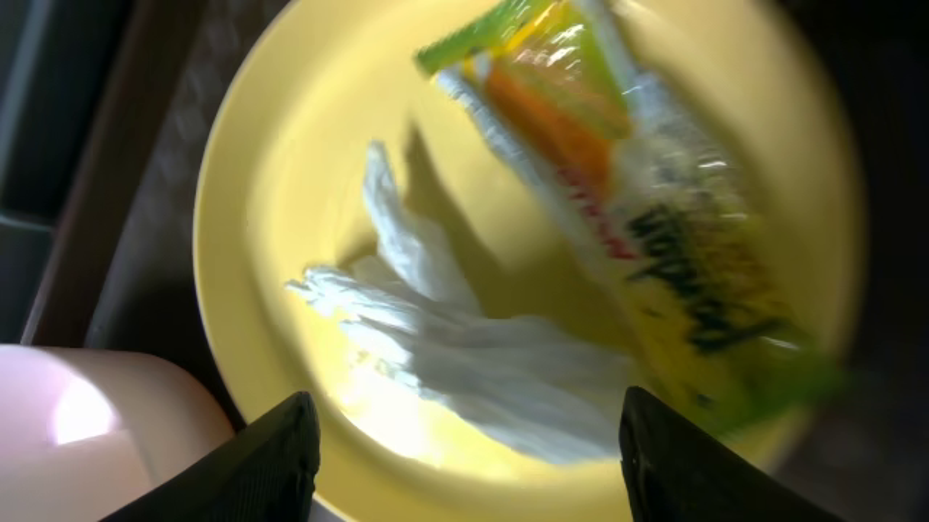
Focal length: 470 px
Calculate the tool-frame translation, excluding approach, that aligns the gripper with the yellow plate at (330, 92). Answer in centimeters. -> It's 4 centimeters to the left and 6 centimeters up in the gripper's frame.
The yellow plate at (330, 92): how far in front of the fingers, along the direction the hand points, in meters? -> Around 0.09 meters to go.
